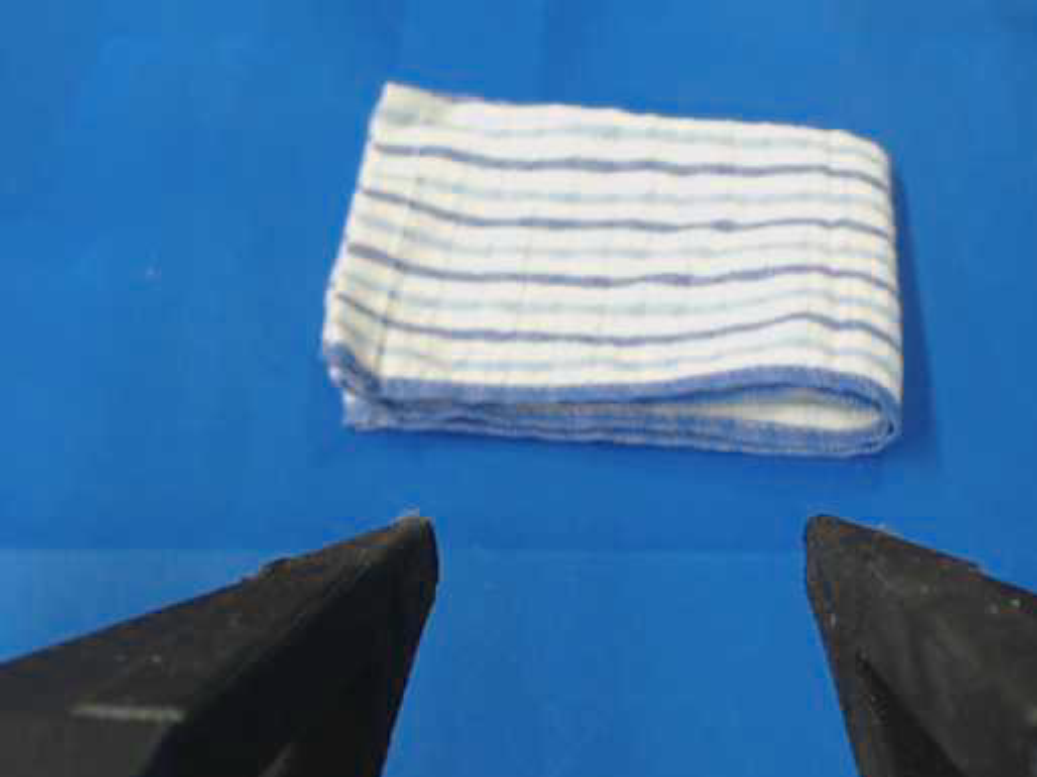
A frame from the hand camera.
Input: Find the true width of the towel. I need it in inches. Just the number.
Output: 7.0
